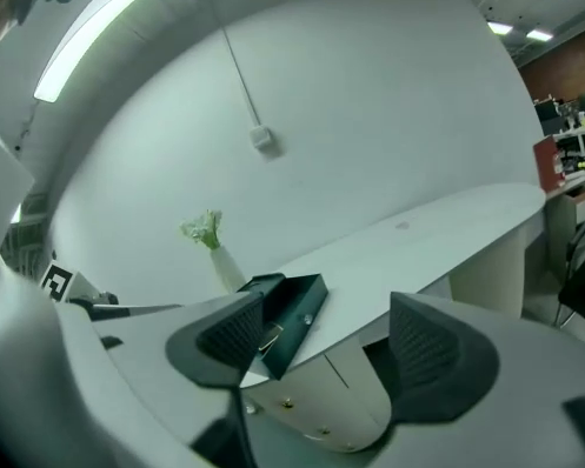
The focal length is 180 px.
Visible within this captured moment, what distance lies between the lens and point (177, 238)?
38.07 inches

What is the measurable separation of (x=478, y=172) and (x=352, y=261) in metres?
0.901

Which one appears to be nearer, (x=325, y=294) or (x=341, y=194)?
(x=325, y=294)

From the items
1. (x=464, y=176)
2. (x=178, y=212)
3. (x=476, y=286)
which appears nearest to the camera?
(x=476, y=286)

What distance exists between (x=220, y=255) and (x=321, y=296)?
1.043ft

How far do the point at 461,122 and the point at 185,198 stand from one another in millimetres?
1556

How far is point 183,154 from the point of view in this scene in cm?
85.6

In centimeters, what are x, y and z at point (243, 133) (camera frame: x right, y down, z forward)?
(-25.5, -47.7, 77.7)

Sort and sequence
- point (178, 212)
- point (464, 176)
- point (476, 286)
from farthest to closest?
1. point (178, 212)
2. point (464, 176)
3. point (476, 286)

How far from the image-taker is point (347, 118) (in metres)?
0.676

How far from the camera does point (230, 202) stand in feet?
2.826

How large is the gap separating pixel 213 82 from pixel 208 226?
0.850 m

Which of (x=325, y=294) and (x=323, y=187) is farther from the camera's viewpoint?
(x=323, y=187)

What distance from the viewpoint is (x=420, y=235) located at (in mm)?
434

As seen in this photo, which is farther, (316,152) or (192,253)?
(192,253)

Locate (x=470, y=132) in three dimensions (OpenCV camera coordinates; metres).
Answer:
(0.936, -0.523, 0.556)

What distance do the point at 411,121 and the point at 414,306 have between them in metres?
0.941

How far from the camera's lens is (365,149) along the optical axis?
2.287ft

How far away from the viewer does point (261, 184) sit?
0.814 m

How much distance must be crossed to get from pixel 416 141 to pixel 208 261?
1.233 meters

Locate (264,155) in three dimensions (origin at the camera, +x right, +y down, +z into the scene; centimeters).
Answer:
(-14.1, -36.1, 78.3)

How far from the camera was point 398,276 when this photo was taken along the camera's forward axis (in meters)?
0.340

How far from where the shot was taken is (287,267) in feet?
2.596
